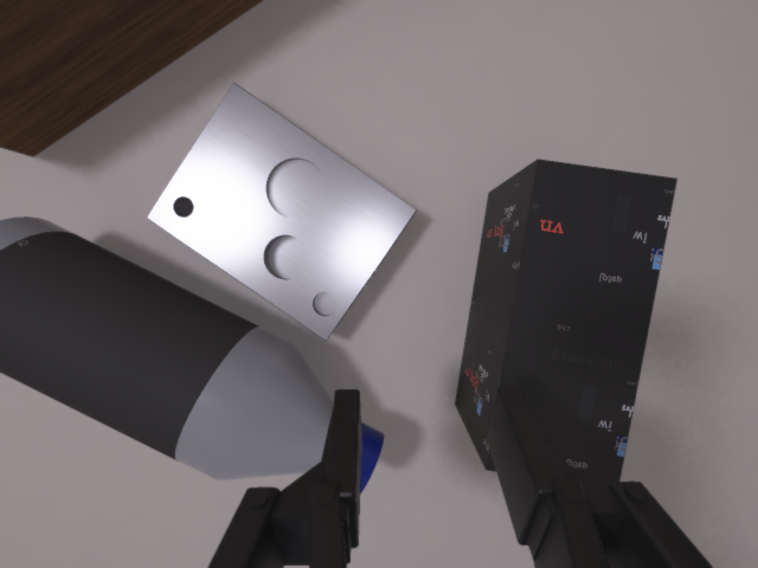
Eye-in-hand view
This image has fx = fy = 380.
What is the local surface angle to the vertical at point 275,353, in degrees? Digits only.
19
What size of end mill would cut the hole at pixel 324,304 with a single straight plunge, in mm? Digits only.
13
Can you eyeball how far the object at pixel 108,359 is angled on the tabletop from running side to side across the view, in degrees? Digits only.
27
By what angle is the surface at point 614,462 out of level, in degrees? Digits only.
0
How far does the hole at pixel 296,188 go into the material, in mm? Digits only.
3
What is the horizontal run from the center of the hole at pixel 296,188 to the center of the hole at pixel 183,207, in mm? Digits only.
58
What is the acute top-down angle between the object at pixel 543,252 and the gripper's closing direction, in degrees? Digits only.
81
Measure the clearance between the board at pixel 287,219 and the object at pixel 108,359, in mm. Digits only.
10
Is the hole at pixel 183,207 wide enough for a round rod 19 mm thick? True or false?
False
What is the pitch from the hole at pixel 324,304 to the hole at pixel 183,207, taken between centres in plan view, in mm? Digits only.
87
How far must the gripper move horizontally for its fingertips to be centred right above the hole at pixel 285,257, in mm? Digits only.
83
